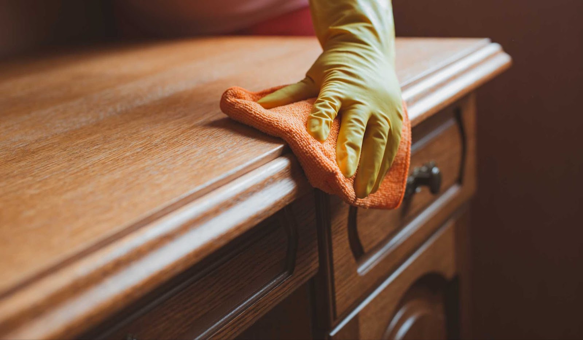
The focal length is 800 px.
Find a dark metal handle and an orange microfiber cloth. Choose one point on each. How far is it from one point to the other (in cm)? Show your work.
Dark metal handle: pixel (424, 179), depth ≈ 99.7 cm
Orange microfiber cloth: pixel (316, 149), depth ≈ 74.8 cm
Difference across the image ≈ 14.4 cm
Depth difference = 99.7 - 74.8 = 24.9 cm
Straight-line distance = √(difference across the image² + depth difference²) = √(14.4² + 24.9²) = 28.8 cm
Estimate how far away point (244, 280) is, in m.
0.77
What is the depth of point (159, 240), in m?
0.63
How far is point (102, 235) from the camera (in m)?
0.61
